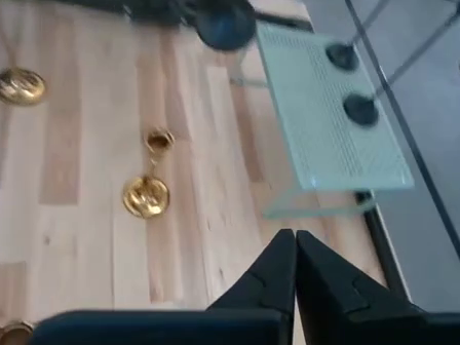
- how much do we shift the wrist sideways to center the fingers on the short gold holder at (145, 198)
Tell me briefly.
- Measured left/right from the fingertips, the short gold holder at (145, 198) sits 184 mm left.
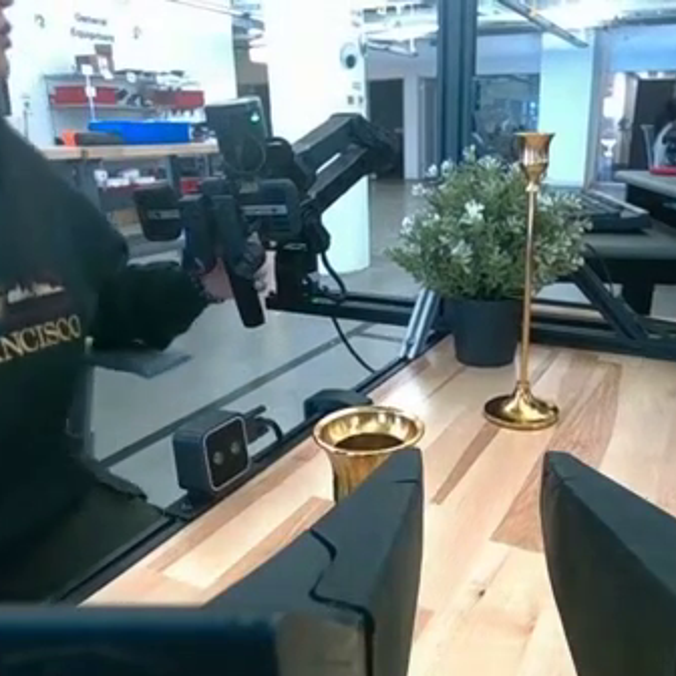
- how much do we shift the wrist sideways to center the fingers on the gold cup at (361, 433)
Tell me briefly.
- Measured left/right from the fingertips, the gold cup at (361, 433) sits 29 mm left.
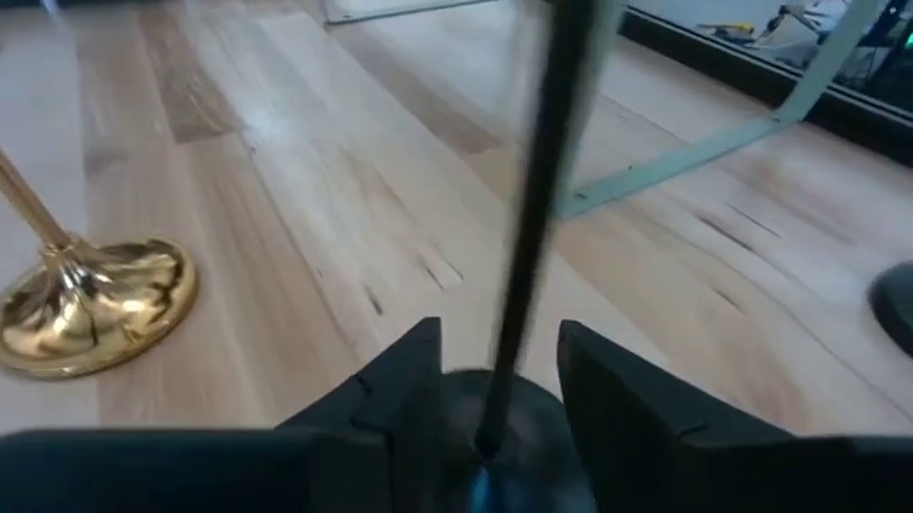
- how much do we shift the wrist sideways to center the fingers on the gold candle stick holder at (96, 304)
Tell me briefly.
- Measured left/right from the fingertips, the gold candle stick holder at (96, 304) sits 134 mm left.
